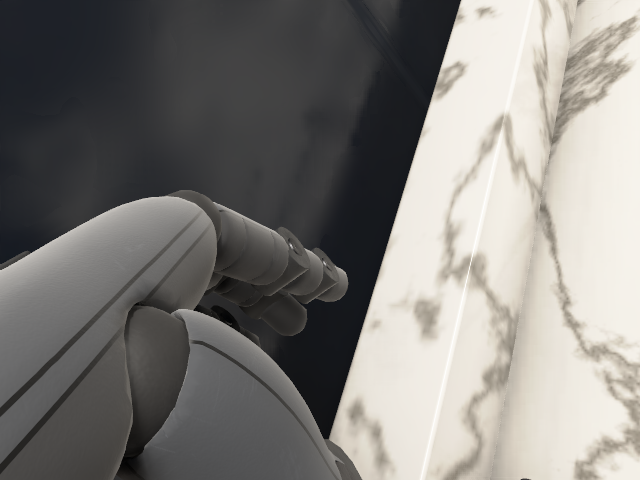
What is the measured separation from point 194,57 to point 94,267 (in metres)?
0.178

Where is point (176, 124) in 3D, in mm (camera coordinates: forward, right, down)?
(232, -63, -51)

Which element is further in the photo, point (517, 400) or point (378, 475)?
point (517, 400)

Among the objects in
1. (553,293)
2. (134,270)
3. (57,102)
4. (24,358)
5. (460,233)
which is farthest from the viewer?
(553,293)

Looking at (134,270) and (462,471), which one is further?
(462,471)

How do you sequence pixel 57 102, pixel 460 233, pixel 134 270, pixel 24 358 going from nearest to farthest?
pixel 24 358 → pixel 134 270 → pixel 57 102 → pixel 460 233

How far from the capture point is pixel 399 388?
223 mm

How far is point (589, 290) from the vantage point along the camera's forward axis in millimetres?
255

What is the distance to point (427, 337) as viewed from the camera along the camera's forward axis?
0.227 meters

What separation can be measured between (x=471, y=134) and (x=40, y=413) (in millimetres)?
248

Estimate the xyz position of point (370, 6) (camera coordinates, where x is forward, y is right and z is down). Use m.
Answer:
(0.341, 0.033, -0.151)

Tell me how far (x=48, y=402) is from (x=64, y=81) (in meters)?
0.168

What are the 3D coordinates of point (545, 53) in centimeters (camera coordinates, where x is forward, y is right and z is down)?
(30.6, 13.1, -10.9)

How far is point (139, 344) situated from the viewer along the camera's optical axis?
0.267 feet

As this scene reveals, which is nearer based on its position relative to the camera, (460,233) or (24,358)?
(24,358)

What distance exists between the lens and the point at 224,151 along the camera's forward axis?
0.251 meters

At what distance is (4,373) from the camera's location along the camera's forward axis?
6.1 cm

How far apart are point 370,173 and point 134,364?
27.1cm

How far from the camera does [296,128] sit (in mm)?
287

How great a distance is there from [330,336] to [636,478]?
0.158 metres

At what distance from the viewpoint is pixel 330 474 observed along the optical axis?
0.328 ft

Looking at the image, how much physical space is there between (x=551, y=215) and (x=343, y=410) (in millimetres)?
156

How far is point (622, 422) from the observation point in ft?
0.721
